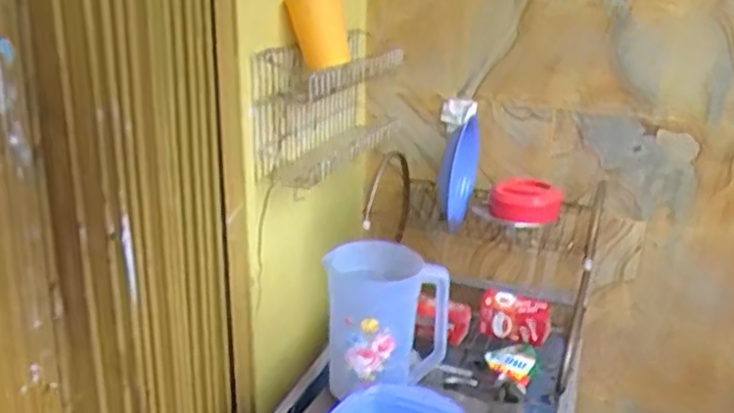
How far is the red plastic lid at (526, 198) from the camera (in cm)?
123.9
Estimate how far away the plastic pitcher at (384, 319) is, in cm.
102.1
